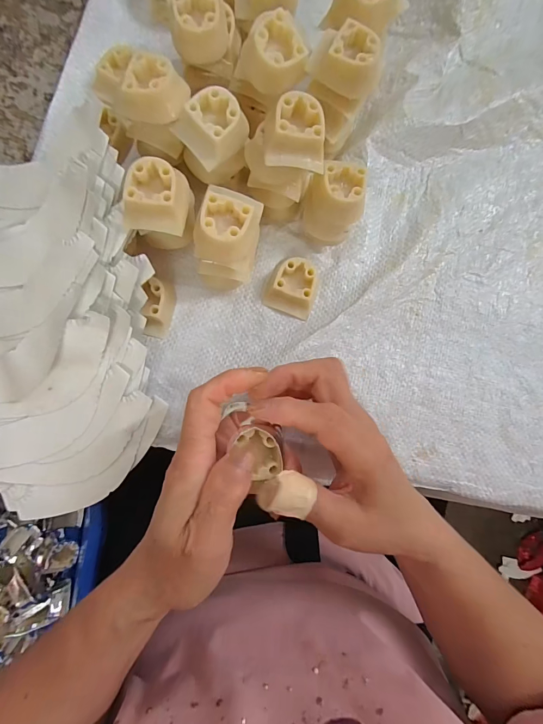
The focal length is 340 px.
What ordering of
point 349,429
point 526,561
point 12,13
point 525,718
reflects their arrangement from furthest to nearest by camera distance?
point 526,561 → point 12,13 → point 525,718 → point 349,429

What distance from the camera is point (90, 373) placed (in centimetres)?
23.4

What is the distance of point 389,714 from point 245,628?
0.096 m

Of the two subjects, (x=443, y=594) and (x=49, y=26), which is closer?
(x=443, y=594)

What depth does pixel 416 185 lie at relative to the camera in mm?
296

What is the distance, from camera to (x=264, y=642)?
22.7 cm

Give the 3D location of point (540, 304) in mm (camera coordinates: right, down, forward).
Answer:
(230, -49, 295)

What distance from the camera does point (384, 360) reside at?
278mm

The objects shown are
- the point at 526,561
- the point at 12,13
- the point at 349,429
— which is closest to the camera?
the point at 349,429

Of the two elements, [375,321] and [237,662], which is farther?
[375,321]

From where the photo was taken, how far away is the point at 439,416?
0.277 m

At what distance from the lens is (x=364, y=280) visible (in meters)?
0.281

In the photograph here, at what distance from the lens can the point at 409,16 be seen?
297 millimetres

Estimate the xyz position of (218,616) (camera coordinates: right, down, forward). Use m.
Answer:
(-0.038, 0.182, 0.246)

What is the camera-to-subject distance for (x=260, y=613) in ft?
0.807

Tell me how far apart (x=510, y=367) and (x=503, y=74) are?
0.838ft

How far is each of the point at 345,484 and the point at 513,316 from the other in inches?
8.73

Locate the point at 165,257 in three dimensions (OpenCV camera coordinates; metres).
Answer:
(-0.080, -0.080, 0.262)

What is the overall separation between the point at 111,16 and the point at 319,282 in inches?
10.59

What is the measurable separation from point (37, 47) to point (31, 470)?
0.330 m

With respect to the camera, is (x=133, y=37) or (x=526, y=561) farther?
(x=526, y=561)

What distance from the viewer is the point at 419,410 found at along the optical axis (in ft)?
0.902

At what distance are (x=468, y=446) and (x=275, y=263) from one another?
0.699ft
